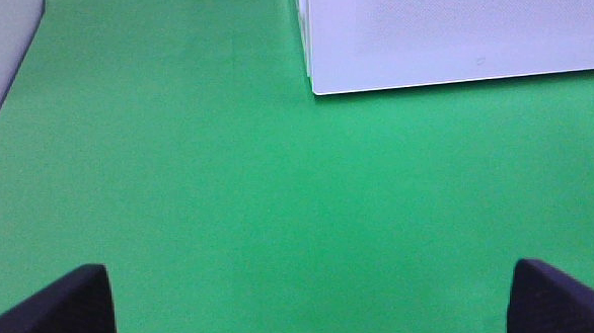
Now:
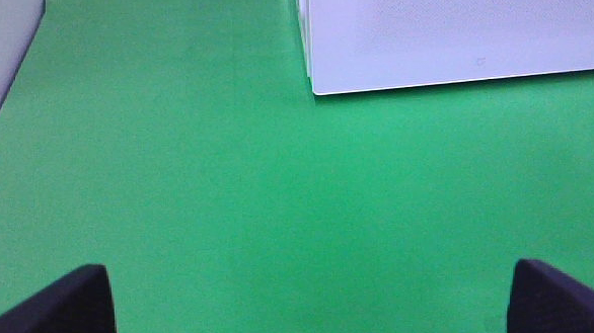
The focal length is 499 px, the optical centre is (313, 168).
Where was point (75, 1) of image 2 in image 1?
[75, 1]
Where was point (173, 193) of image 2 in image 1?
[173, 193]
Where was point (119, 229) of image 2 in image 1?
[118, 228]
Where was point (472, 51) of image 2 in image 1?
[472, 50]
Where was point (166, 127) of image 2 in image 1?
[166, 126]
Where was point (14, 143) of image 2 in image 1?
[14, 142]
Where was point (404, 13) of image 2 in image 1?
[404, 13]
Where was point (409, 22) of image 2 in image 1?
[408, 22]
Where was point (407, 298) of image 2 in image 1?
[407, 297]
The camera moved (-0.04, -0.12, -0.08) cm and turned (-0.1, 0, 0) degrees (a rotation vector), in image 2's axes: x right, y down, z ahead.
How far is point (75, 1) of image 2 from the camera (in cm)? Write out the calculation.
Match in image 1: (75, 1)
Lens distortion: small
Corrected for the turn = (75, 1) rotated by (0.1, 0, 0) degrees = (75, 0)
Disparity in y = 0 - 1 = -1 px, too small to triangulate
Depth by eye ≈ 69.7 cm
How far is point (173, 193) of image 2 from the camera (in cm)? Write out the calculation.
Match in image 1: (173, 193)
Lens distortion: small
Corrected for the turn = (173, 193) rotated by (0.1, 0, 0) degrees = (173, 192)
Disparity in y = 192 - 193 = -1 px, too small to triangulate
Depth by eye ≈ 47.4 cm
